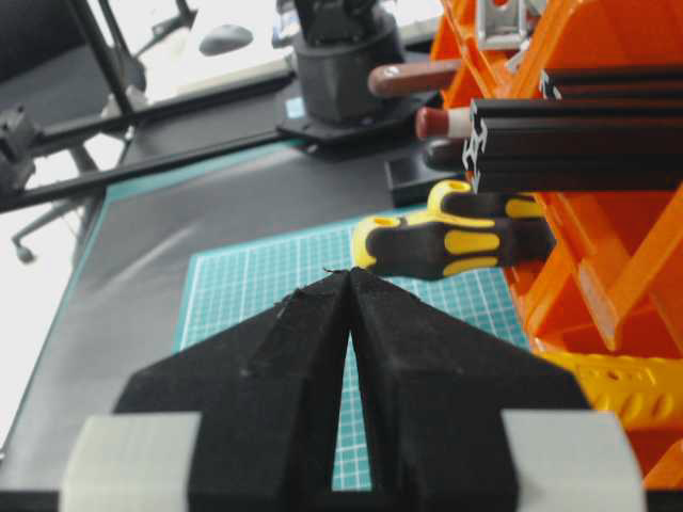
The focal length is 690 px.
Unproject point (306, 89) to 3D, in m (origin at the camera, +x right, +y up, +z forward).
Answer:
(-0.034, 0.196, 0.765)

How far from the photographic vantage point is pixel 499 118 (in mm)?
179

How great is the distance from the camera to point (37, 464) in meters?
0.52

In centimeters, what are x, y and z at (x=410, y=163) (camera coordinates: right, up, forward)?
(7.0, 9.8, 66.5)

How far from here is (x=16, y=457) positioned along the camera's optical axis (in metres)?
0.53

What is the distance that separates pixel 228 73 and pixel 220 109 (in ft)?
0.83

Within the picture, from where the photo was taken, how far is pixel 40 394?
57.3 cm

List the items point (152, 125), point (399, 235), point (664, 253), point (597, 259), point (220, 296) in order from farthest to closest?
1. point (152, 125)
2. point (220, 296)
3. point (399, 235)
4. point (597, 259)
5. point (664, 253)

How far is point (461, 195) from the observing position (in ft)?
1.05

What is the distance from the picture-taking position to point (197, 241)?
2.250 ft

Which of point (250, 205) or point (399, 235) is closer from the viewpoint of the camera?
point (399, 235)

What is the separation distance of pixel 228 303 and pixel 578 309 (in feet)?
1.24

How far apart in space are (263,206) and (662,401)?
513mm

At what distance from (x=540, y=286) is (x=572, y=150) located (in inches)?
4.45

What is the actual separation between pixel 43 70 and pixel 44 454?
214.1cm

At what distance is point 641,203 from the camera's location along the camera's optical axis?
0.19 m

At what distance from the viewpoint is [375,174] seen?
69.9 cm

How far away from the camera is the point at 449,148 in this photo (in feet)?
1.25

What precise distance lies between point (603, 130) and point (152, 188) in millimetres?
675

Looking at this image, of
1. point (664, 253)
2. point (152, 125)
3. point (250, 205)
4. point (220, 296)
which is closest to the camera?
point (664, 253)

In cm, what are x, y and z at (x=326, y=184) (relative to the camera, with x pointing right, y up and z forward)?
(-1.1, 8.4, 70.8)

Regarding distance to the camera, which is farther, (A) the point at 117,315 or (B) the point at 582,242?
(A) the point at 117,315

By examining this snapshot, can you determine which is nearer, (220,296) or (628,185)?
(628,185)
